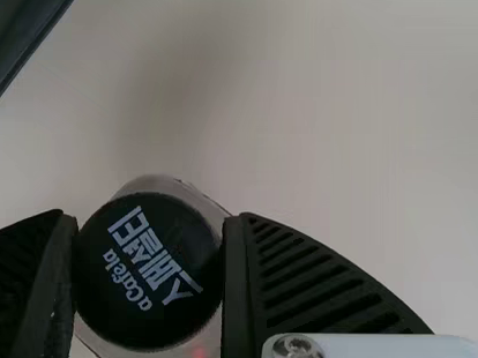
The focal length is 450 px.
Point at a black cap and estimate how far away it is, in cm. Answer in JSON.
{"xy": [148, 282], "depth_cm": 11.1}
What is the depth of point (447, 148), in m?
0.301
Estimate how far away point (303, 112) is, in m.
0.316
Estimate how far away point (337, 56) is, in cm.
32.7
